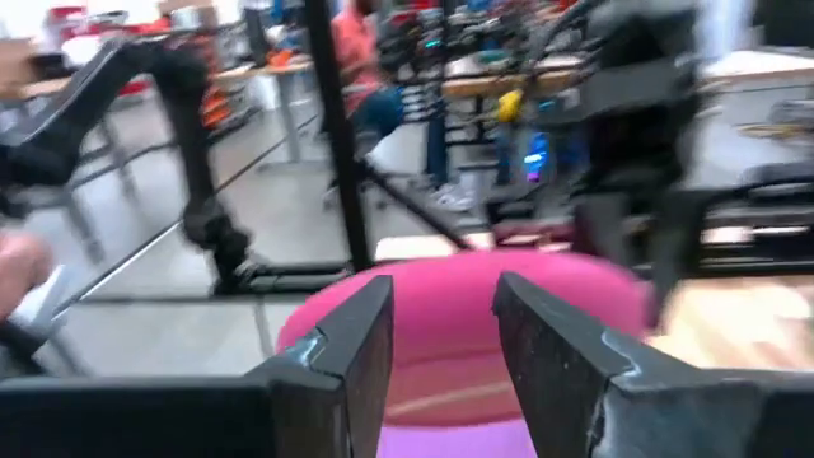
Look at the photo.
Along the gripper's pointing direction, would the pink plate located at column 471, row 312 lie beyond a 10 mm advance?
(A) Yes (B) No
A
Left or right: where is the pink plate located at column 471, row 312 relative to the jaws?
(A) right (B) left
A
